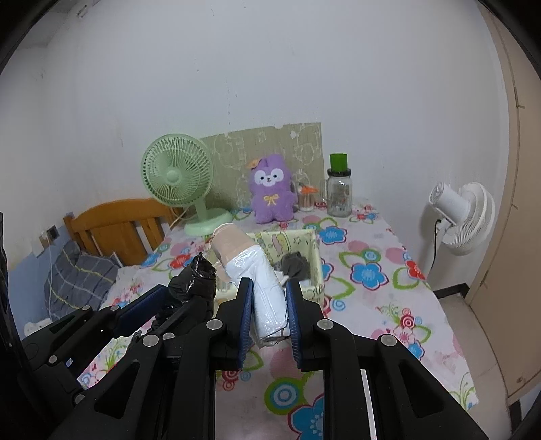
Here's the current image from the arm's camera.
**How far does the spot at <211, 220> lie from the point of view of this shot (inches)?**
roughly 26.1 in

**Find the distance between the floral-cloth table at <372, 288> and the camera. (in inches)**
roughly 13.7 in

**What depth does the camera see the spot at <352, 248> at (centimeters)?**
roughly 46.2 cm

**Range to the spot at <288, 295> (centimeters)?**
roughly 10.7 cm

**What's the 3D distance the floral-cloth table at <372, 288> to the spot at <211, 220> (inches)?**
roughly 20.2 in

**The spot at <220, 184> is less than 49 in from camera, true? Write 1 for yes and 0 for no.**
1

